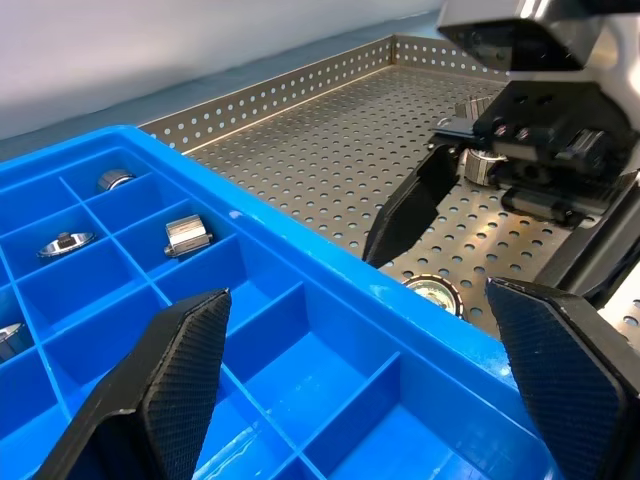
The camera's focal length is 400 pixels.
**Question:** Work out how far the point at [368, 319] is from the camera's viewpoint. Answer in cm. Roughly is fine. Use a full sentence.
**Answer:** From where the picture was taken, the point at [368, 319] is about 16cm away.

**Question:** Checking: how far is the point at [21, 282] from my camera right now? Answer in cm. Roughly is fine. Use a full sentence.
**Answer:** The range from the camera to the point at [21, 282] is 20cm.

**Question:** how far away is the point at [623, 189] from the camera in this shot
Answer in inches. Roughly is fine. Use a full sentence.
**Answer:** From the lens, the point at [623, 189] is about 6in away.

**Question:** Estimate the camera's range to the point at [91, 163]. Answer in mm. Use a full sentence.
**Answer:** From the viewpoint of this photo, the point at [91, 163] is 297mm away.

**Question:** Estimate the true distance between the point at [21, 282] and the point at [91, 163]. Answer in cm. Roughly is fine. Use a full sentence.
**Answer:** Taking depth into account, the point at [21, 282] and the point at [91, 163] are 13cm apart.

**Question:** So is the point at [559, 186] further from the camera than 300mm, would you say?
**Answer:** Nope.

